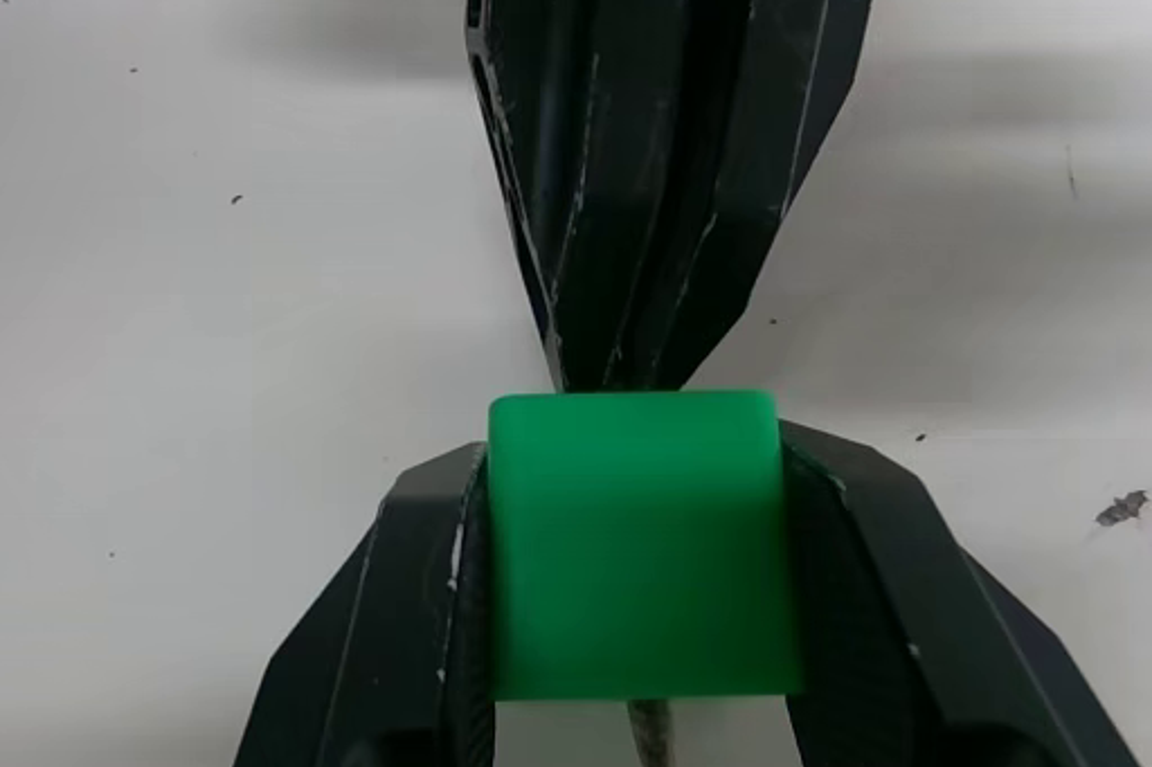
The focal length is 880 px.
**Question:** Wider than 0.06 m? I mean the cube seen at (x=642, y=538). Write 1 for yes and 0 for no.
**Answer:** 0

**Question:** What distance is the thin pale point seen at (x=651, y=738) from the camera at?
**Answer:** 0.086 m

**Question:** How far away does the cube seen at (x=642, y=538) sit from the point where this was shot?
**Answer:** 0.079 m

